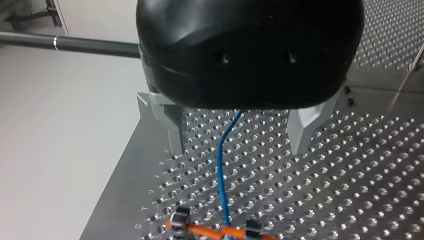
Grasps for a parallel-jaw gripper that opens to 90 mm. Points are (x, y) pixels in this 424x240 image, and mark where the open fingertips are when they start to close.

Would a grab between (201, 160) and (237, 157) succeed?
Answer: Yes

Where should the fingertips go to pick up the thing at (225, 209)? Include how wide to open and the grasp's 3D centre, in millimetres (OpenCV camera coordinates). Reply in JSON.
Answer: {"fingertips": [[207, 161], [231, 164]], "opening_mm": 28, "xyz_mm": [6, 41, 346]}

